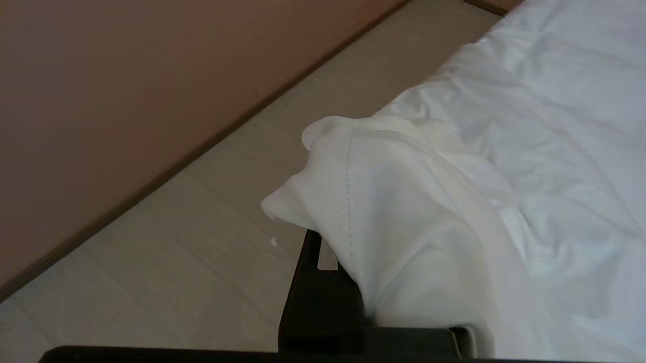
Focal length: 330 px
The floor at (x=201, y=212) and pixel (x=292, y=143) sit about 43.6 cm from each other.
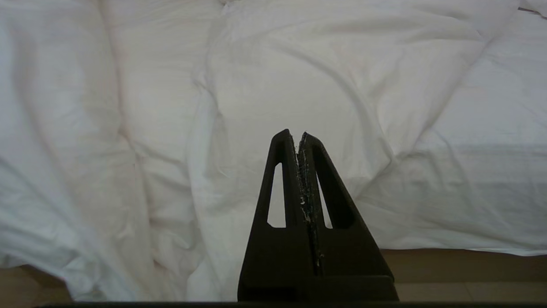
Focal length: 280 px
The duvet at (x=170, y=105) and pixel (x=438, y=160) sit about 41.9 cm from each other.
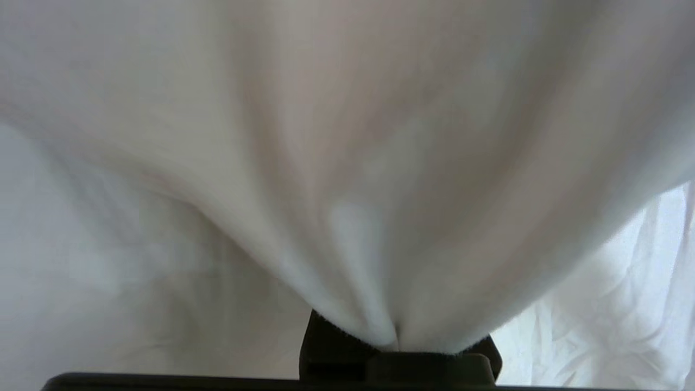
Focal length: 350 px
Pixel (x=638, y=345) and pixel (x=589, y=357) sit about 2.1 cm from each other.
